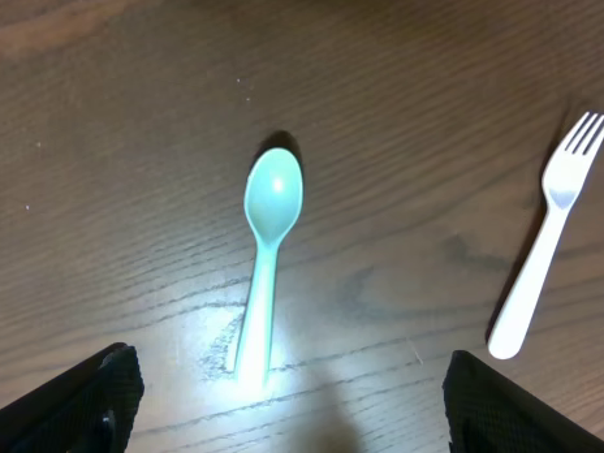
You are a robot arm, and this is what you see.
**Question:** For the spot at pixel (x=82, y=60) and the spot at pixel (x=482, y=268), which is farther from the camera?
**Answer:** The spot at pixel (x=482, y=268)

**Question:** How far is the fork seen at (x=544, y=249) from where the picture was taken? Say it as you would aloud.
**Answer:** Two hundred sixty-one millimetres

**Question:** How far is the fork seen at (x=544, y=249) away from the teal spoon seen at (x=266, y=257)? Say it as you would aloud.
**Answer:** One hundred sixty-nine millimetres

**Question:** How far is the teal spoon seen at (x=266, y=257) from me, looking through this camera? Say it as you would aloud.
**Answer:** Two hundred forty-eight millimetres

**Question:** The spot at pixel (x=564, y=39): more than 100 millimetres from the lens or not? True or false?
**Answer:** True

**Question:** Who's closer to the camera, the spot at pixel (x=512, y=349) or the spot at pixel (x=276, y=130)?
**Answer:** The spot at pixel (x=276, y=130)

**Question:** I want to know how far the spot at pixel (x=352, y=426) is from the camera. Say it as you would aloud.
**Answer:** Two hundred ninety-five millimetres

